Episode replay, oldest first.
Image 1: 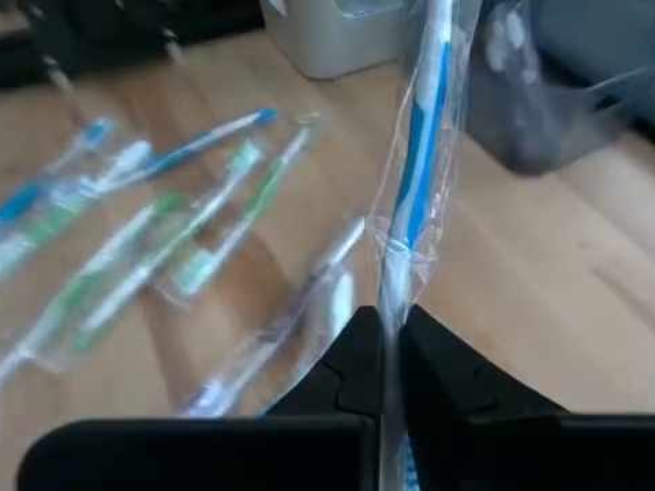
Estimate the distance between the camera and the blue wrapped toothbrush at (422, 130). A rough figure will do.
About 114 mm
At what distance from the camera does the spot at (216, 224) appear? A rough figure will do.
About 311 mm
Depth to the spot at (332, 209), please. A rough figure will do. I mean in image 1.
About 319 mm
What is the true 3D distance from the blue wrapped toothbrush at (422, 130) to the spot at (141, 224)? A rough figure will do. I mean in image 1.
About 245 mm
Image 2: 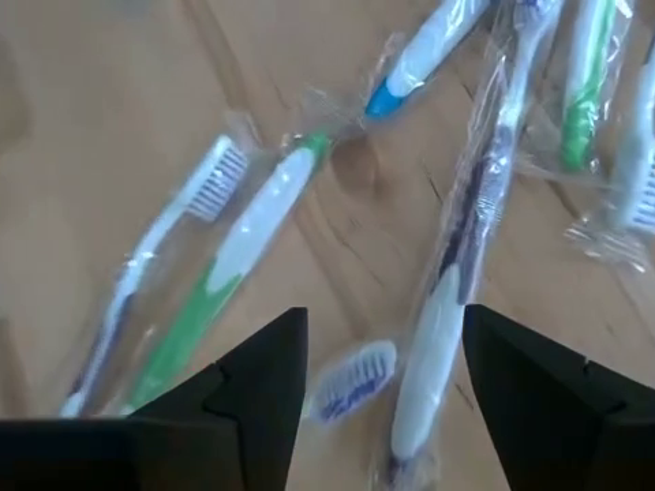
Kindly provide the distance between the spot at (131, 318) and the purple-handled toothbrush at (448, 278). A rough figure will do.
About 113 mm
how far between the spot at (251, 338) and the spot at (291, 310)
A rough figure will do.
About 17 mm
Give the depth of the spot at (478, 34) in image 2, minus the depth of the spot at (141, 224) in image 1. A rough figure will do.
-153 mm
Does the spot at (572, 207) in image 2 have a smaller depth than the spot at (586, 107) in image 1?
Yes
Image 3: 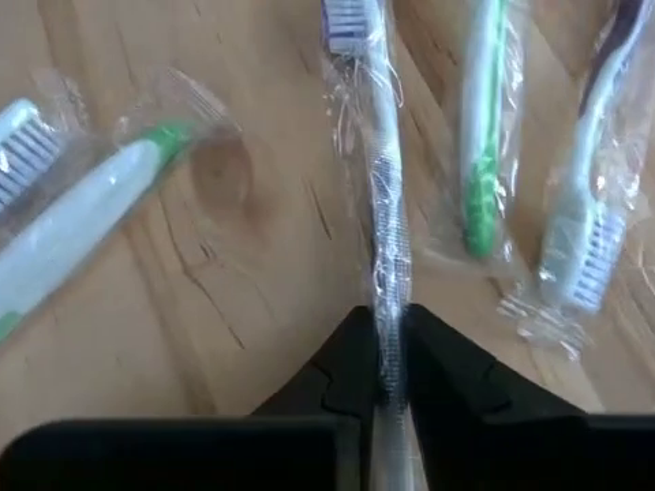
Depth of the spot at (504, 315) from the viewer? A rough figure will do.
About 112 mm
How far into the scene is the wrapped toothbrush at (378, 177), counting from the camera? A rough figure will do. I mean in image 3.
About 113 mm
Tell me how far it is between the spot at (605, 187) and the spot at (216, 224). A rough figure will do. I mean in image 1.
About 291 mm
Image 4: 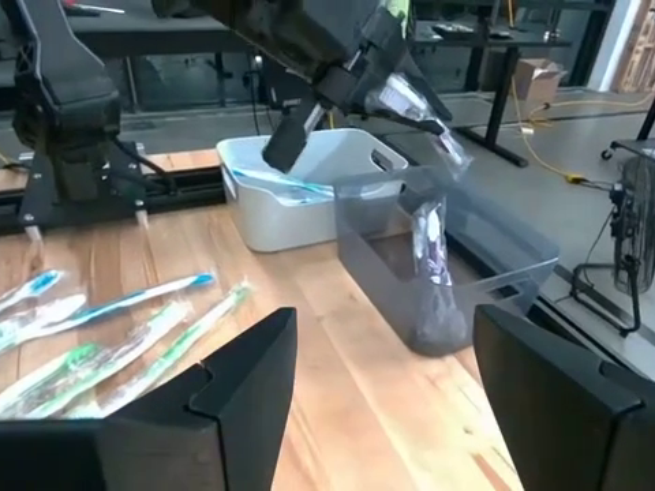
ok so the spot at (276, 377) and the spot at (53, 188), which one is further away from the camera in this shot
The spot at (53, 188)
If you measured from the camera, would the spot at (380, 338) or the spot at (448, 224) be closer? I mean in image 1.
The spot at (380, 338)
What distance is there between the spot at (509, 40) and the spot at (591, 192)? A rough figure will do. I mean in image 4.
About 1069 mm
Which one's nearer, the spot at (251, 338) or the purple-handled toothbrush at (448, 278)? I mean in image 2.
The spot at (251, 338)
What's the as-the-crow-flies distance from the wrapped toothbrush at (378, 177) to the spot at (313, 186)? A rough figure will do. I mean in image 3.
About 18 mm
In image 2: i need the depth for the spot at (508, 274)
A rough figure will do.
About 136 mm
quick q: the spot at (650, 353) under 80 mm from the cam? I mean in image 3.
No
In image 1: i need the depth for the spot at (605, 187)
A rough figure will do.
About 324 mm
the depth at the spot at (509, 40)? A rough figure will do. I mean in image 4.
About 2568 mm
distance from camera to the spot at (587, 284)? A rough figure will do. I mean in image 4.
About 1839 mm
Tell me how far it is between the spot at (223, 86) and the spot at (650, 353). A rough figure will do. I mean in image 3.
About 138 mm
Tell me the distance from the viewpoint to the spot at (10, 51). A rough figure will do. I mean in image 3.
About 129 mm
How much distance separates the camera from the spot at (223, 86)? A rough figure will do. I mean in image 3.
About 128 mm
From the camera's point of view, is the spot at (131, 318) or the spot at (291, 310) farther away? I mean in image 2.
The spot at (131, 318)
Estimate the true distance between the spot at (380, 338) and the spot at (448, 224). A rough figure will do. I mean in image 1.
About 236 mm
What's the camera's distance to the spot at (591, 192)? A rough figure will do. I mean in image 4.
About 2670 mm
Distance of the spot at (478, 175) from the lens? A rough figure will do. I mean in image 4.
About 2815 mm
